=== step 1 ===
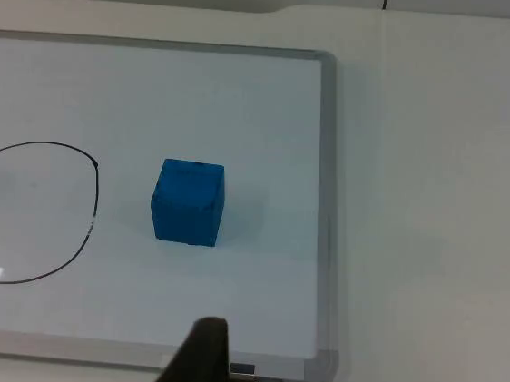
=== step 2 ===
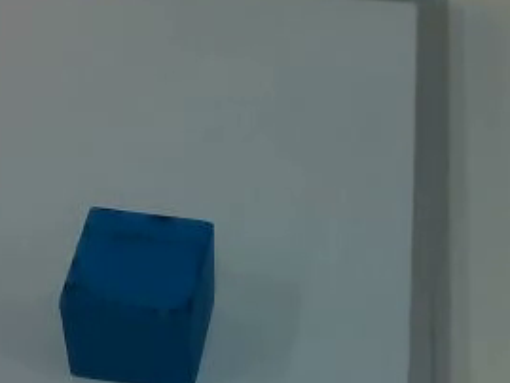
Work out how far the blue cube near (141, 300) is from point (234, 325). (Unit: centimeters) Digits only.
6.6
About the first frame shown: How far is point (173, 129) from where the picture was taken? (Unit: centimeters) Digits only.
54.5
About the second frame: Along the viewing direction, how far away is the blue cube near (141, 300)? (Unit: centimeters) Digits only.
41.6
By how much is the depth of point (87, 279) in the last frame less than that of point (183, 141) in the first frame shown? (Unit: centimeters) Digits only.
11.2
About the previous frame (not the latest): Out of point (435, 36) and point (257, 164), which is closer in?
point (257, 164)
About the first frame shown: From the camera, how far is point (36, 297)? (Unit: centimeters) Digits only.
42.1
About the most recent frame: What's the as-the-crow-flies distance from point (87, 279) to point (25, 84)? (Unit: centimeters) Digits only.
18.7
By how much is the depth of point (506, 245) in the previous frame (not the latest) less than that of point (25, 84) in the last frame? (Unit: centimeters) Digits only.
12.2
